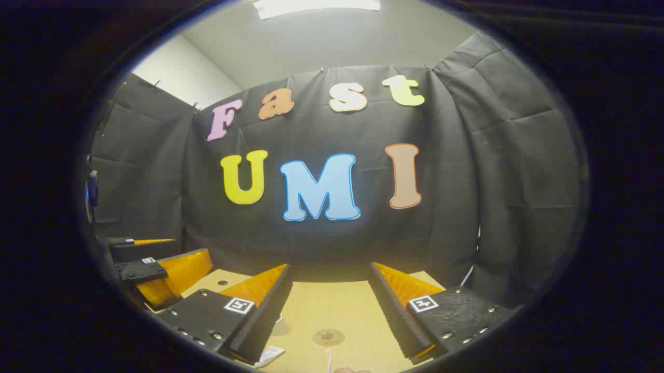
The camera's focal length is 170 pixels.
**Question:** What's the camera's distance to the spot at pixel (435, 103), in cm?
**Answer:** About 58.7 cm.

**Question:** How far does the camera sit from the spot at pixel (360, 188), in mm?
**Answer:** The camera is 689 mm from the spot at pixel (360, 188).

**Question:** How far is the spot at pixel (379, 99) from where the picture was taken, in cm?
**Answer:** That's 63.9 cm.

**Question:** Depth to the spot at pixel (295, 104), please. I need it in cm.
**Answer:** It's roughly 70.7 cm from the lens.

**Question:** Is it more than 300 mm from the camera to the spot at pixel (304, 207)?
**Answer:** yes

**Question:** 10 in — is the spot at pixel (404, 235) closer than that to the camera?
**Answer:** no

